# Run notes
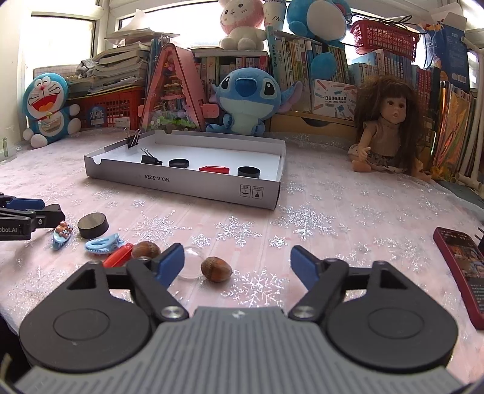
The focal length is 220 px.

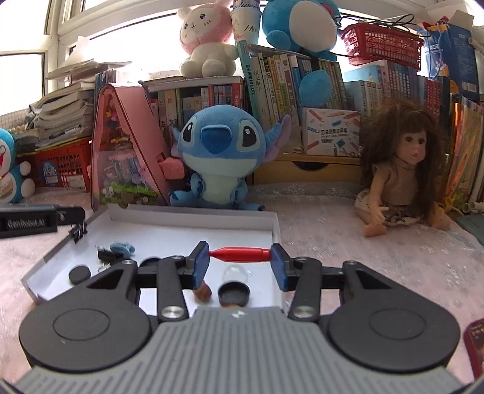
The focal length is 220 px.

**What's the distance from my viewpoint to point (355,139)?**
0.420 metres.

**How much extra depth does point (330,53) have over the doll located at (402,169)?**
0.123 metres.

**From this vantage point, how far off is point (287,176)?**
0.450 metres.

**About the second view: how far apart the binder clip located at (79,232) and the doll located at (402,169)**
0.551 metres.

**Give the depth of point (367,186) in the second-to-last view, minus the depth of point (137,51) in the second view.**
-0.212 metres.

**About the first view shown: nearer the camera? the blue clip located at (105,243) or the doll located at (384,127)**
The blue clip.

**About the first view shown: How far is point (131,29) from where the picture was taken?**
0.519 metres.

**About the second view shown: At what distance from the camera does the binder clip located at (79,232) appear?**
0.283 metres.

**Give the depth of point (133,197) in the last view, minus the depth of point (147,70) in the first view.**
-0.177 metres.

